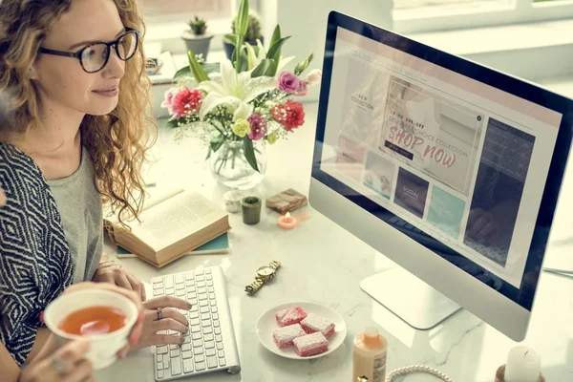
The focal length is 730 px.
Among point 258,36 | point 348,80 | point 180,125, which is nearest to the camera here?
point 348,80

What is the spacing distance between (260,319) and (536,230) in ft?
1.73

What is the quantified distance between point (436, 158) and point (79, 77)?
614mm

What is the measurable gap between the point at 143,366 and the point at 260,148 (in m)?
0.76

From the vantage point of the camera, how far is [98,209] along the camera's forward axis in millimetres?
1461

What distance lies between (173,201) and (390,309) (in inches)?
23.0

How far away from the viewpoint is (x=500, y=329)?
1.20 metres

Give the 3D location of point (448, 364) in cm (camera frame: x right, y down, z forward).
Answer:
(28, 30, 127)

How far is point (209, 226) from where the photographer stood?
159 cm

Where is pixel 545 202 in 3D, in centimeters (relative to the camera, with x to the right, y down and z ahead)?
(38, 2, 108)

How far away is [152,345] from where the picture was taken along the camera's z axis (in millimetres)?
1283

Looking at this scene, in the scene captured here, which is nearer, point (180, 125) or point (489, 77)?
point (489, 77)

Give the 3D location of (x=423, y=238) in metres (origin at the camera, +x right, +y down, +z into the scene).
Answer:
(0.25, 0.08, 1.30)

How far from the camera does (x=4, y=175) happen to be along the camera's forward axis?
118 cm

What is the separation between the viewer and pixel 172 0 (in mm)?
2412

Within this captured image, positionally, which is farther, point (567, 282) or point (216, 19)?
point (216, 19)

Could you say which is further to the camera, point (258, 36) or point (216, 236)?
point (258, 36)

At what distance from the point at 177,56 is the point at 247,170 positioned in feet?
2.53

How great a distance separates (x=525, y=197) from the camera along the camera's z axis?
1.10 meters

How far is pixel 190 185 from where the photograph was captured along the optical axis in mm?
1835

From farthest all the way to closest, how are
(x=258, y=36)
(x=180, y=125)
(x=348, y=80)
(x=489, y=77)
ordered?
(x=258, y=36)
(x=180, y=125)
(x=348, y=80)
(x=489, y=77)

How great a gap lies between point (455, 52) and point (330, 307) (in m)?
1.25

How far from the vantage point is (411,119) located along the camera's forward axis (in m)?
1.26
